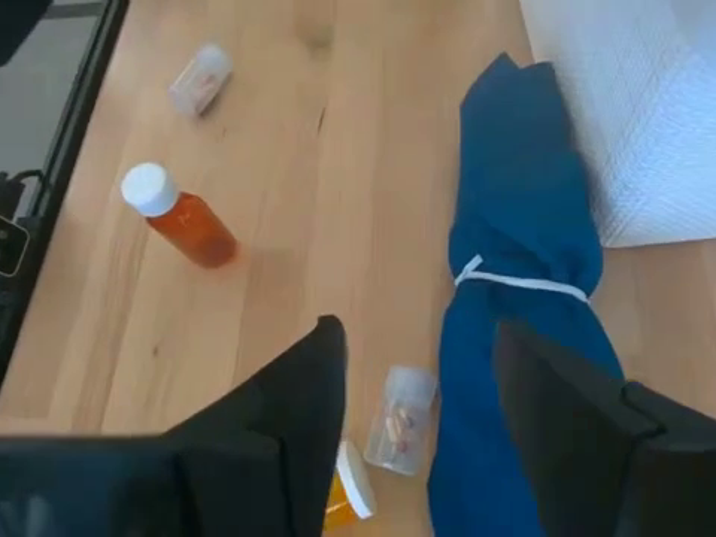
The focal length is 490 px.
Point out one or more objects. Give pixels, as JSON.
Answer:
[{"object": "clear vial", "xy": [399, 418]}]

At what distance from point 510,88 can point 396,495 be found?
0.275 metres

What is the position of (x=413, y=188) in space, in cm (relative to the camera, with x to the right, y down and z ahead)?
(4.4, -6.3, 37.9)

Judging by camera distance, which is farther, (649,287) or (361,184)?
(361,184)

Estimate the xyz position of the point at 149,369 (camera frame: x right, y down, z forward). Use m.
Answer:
(-0.151, 0.073, 0.352)

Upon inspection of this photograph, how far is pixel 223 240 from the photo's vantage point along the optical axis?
359 millimetres

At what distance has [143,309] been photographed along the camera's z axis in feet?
1.222

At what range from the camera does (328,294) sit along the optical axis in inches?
13.98

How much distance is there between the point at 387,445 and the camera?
1.014ft

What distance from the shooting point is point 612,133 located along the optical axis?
25.5cm

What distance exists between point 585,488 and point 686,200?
24.0cm

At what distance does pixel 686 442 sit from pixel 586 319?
216 mm

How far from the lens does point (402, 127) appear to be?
40.3cm

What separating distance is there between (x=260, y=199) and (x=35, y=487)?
375mm

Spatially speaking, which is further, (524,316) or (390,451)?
(390,451)

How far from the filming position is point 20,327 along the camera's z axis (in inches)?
15.31

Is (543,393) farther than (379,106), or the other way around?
(379,106)

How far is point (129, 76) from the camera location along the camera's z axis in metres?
0.475
